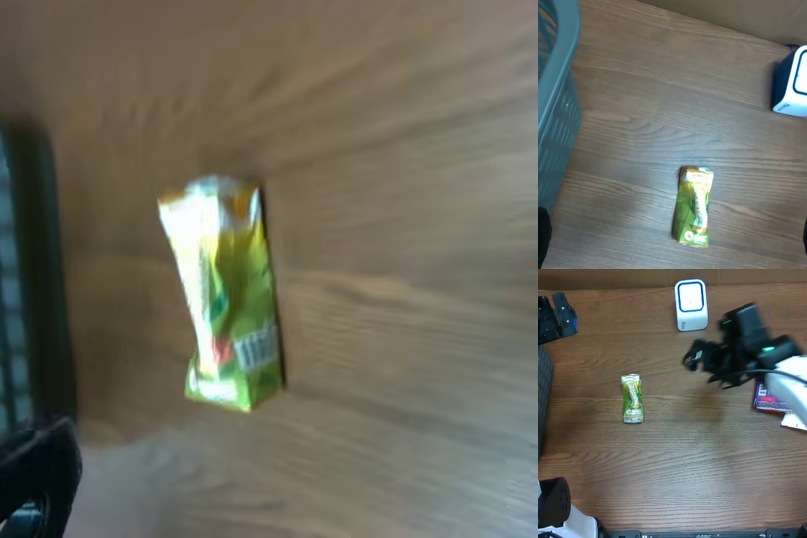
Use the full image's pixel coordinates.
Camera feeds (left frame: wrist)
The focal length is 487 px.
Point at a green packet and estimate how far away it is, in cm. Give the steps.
Pixel: (224, 293)
Edge pixels: (207, 175), (238, 409)
Apparent span = √((238 - 207)² + (409 - 175)²) = 236 px
Real span ≈ 14.0 cm
Distance = focal length · real span / apparent span = 487 · 14.0 / 236 = 28.9 cm
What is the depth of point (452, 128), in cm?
23.1
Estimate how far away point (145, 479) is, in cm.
42.9
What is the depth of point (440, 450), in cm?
25.6
